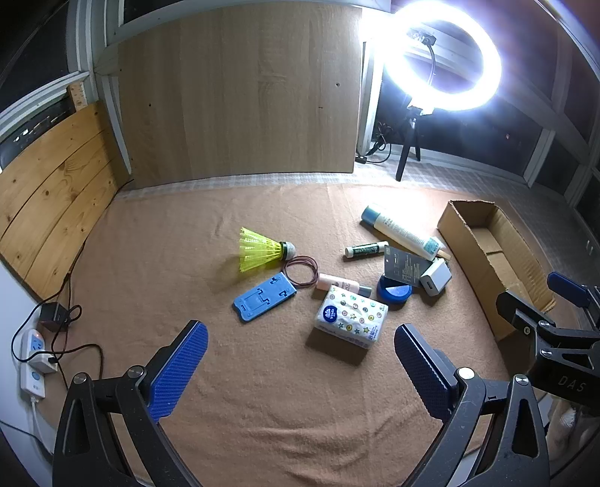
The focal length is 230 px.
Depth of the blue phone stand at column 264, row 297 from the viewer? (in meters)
0.285 meters
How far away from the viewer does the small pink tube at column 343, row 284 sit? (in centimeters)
28.6 centimeters
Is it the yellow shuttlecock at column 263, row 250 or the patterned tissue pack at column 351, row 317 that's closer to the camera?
The patterned tissue pack
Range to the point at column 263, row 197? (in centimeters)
42.5 centimeters
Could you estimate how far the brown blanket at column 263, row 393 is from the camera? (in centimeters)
21.4 centimeters
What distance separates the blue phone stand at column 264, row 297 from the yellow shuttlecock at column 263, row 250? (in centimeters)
5.9 centimeters
